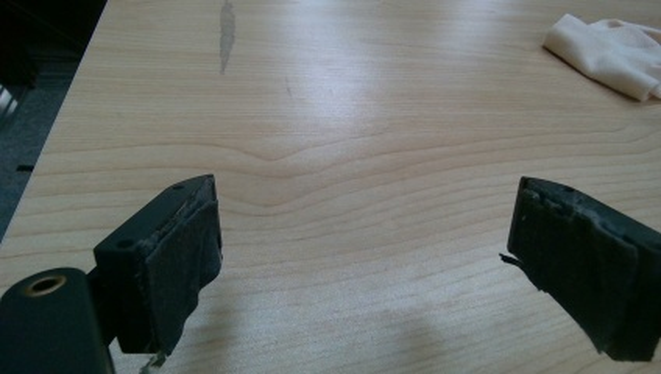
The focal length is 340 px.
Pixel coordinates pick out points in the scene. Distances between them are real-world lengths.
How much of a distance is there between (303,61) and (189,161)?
0.098 m

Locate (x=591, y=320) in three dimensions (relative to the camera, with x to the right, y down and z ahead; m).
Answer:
(0.054, 0.028, 0.070)

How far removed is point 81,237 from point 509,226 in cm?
16.6

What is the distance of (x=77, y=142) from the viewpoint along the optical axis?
14.0cm

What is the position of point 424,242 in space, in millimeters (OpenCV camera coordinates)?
(38, 22, 135)

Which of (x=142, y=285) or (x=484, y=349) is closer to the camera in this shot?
(x=142, y=285)

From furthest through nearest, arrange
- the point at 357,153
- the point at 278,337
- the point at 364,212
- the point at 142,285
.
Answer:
the point at 357,153 > the point at 364,212 > the point at 278,337 > the point at 142,285

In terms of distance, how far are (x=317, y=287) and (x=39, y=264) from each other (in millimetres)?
90

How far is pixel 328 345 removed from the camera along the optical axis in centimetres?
10.6

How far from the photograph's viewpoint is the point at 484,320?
4.66 inches

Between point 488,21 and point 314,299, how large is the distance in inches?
11.09

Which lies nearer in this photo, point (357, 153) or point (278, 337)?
point (278, 337)

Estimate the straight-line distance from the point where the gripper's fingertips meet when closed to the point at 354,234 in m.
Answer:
0.022

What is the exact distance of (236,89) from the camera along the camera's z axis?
0.177 m

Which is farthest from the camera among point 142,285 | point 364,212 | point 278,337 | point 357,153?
point 357,153

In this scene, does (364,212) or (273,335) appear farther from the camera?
(364,212)

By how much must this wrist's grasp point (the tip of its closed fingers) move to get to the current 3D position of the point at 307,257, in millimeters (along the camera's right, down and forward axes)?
(-18, 18, 10)

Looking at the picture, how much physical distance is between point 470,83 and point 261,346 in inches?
7.69

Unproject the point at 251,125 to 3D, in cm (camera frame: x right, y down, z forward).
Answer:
(-3.8, -3.0, 16.2)

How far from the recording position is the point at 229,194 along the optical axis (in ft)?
0.446

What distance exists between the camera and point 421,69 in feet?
0.712

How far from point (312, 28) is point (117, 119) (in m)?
0.138

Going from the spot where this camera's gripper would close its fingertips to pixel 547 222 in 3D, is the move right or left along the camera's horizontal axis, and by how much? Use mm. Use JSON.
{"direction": "right", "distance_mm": 42}

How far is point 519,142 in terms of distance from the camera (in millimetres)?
184

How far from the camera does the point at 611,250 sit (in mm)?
64

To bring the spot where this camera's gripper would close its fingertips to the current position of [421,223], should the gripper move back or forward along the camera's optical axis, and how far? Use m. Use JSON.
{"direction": "forward", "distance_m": 0.027}

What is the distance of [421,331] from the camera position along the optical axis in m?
0.113
